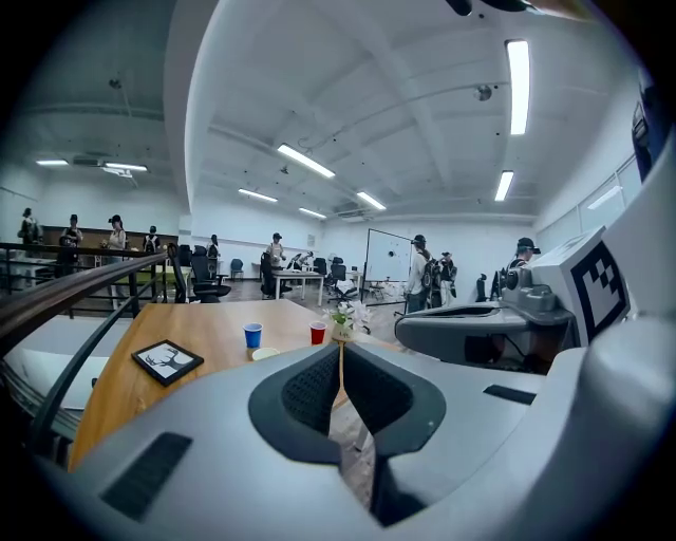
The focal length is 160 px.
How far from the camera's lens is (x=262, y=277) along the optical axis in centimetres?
314.4

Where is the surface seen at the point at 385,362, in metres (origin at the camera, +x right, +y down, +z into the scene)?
(0.024, 0.050, 0.073)

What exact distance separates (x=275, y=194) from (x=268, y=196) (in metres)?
0.654

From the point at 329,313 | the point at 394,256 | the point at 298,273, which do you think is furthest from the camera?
the point at 298,273

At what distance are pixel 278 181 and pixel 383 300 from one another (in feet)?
16.231

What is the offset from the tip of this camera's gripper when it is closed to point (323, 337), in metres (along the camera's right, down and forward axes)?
(-0.070, 0.253, 0.541)

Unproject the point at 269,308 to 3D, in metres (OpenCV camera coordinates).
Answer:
(-0.457, 0.278, 1.004)

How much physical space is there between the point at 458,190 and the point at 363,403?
229.64 inches

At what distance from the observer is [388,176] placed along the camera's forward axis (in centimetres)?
421.2

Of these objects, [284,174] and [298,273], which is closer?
[298,273]

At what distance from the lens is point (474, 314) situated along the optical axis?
0.439 feet

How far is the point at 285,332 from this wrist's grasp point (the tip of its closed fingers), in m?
0.678

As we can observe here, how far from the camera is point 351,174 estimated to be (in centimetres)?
427.7

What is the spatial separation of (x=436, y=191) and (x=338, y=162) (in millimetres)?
3230

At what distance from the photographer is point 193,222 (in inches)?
157.61

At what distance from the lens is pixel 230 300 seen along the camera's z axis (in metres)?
3.250

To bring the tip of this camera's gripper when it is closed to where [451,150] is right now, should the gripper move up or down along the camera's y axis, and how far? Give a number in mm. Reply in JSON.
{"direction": "up", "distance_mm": 2645}

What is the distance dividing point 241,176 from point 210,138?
1.806 m

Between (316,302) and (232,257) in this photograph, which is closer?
(316,302)

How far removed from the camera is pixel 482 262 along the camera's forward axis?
3647mm

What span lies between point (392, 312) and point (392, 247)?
1778 millimetres

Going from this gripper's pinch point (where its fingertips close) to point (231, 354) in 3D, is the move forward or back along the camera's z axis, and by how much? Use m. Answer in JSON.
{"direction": "forward", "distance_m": 0.332}

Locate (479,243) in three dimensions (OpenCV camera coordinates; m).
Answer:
(4.117, -0.674, 3.753)

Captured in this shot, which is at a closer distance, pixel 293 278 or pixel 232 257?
pixel 293 278

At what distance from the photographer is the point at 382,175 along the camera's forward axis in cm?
417.8

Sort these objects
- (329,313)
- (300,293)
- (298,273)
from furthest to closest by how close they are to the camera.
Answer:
(300,293) > (298,273) > (329,313)

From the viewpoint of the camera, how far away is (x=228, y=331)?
593mm
